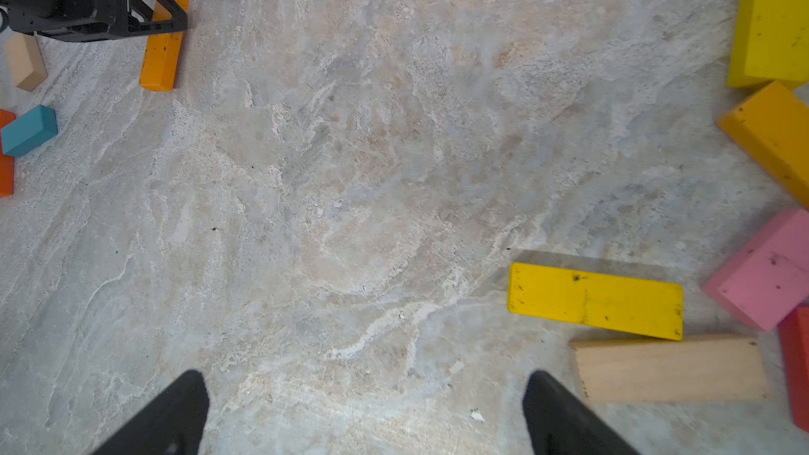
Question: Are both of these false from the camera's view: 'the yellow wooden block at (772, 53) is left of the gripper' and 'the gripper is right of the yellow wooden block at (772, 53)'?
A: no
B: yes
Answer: B

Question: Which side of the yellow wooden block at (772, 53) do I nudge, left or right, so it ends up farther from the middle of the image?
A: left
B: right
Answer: A

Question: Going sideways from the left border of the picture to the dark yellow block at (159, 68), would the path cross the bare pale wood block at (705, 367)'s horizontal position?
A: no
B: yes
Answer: A

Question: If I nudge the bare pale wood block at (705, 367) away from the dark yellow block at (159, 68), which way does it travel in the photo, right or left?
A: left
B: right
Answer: B

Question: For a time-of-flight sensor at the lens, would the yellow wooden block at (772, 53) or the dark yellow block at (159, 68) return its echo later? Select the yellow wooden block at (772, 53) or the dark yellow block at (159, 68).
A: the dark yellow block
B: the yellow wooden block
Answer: A

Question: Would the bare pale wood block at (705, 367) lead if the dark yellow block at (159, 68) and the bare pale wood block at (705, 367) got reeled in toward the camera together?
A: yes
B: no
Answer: A

